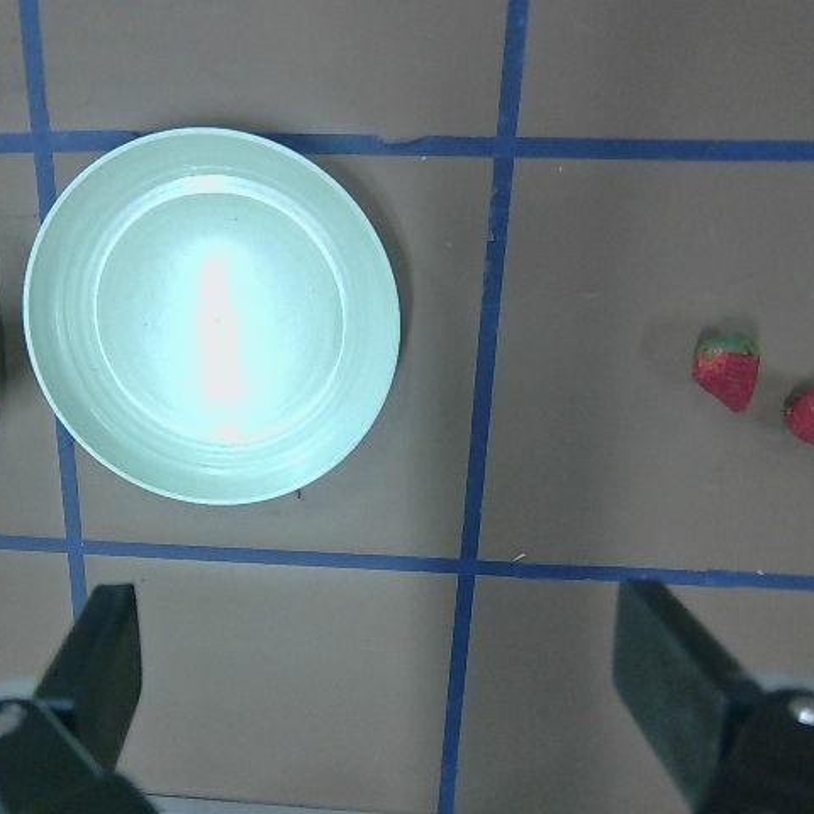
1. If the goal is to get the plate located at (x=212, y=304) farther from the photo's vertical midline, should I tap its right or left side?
right
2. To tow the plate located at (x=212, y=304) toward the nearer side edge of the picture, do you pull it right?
no
